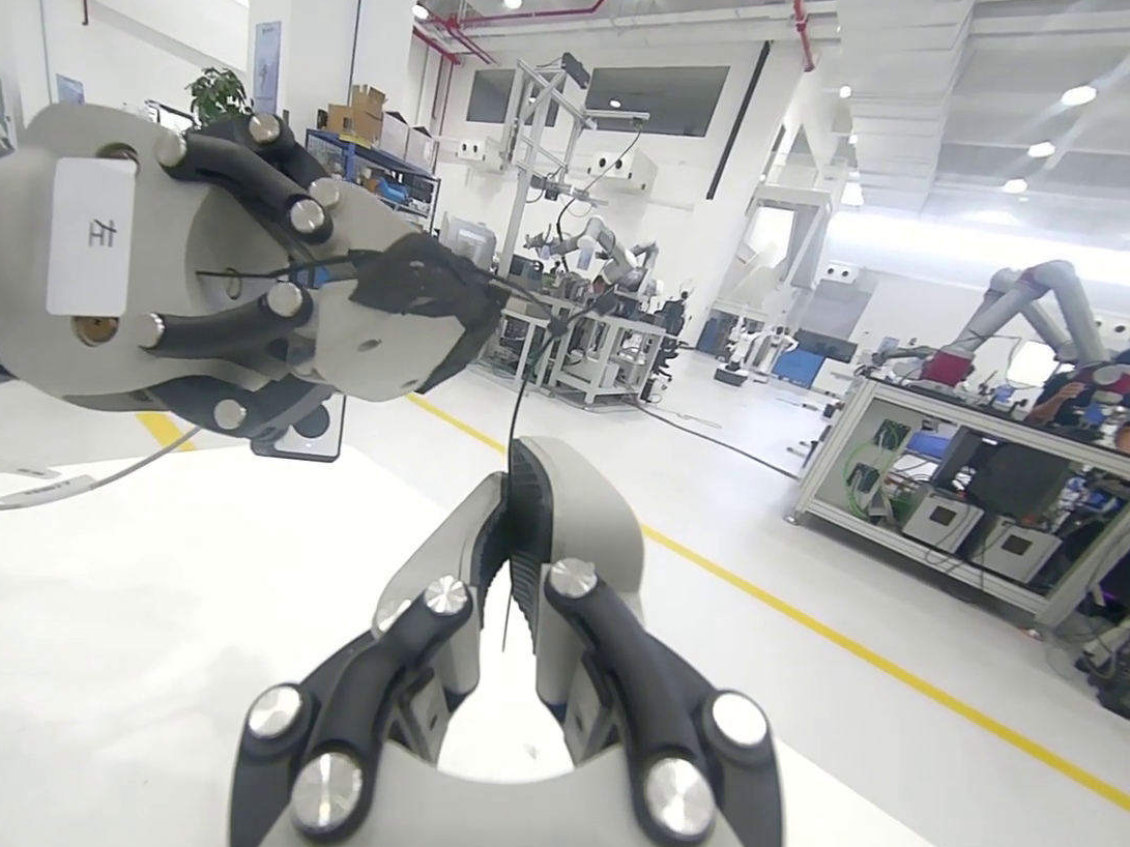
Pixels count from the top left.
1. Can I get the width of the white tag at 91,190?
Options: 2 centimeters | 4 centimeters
2 centimeters
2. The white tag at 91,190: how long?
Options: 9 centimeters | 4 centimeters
4 centimeters
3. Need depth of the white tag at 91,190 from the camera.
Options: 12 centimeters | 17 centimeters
12 centimeters
